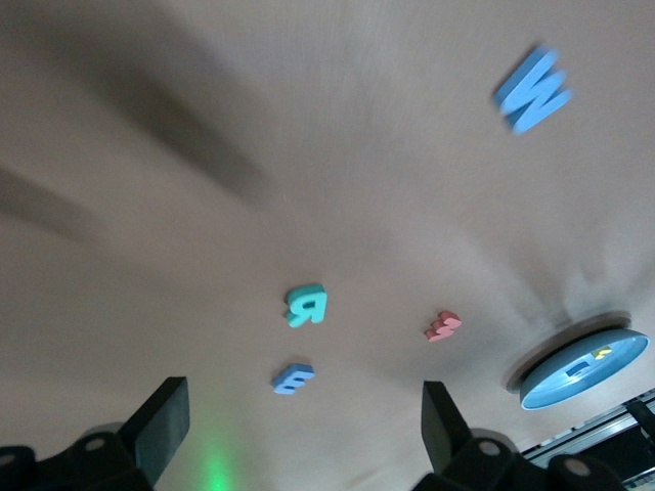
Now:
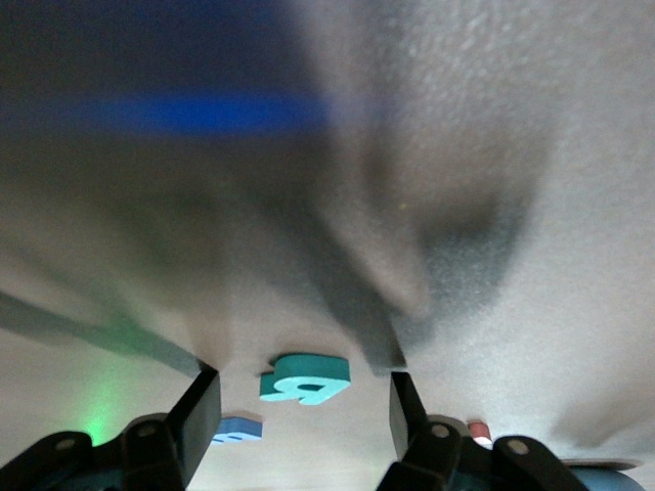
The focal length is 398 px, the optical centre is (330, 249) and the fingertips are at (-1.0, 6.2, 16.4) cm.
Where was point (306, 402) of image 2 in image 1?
[315, 320]
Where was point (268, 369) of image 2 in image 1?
[287, 308]
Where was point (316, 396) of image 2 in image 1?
[317, 312]
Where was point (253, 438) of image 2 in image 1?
[310, 375]
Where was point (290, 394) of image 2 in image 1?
[303, 315]
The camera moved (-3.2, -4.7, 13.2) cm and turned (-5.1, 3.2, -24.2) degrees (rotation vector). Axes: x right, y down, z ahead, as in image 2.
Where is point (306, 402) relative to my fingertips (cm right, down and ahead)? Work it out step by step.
Match in image 1: (315, 320)
Lens distortion: small
Without the rotation = (315, 320) rotated by (5.1, -3.2, 24.2) degrees = (273, 268)
Disparity in y = 268 - 402 = -134 px
Pixels from centre = 268 - 249 = 19 px
Depth = (focal length · move down - pixels from centre · move ahead) / disparity = (398 · (-4.7) - 19 · 13.2) / (-134) = (-1870.6 - 250.8) / (-134) = -2121.4 / (-134) = 15.8 cm
Right of the camera = (x - centre x) · depth / focal length = (306 - 330) · 15.8 / 398 = -1.0 cm
Down from the camera = (y - centre y) · depth / focal length = (402 - 249) · 15.8 / 398 = 6.1 cm
Offset = (right, down, depth) - fingertips = (-1.0, 6.1, 15.8) - (-1.0, 6.2, 16.4) = (0.0, -0.1, -0.6) cm
Between the fingers? yes
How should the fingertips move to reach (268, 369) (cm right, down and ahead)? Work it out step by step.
Match in image 1: (287, 308)
Lens distortion: small
Without the rotation = (287, 308) rotated by (5.1, -3.2, 24.2) degrees = (252, 246)
Disparity in y = 246 - 369 = -123 px
Pixels from centre = 246 - 249 = -3 px
Depth = (focal length · move down - pixels from centre · move ahead) / disparity = (398 · (-4.7) - (-3) · 13.2) / (-123) = (-1870.6 - (-39.6)) / (-123) = -1831 / (-123) = 14.9 cm
Right of the camera = (x - centre x) · depth / focal length = (268 - 330) · 14.9 / 398 = -2.3 cm
Down from the camera = (y - centre y) · depth / focal length = (369 - 249) · 14.9 / 398 = 4.5 cm
Offset = (right, down, depth) - fingertips = (-2.3, 4.5, 14.9) - (-1.0, 6.2, 16.4) = (-1.3, -1.7, -1.5) cm
Between the fingers? no
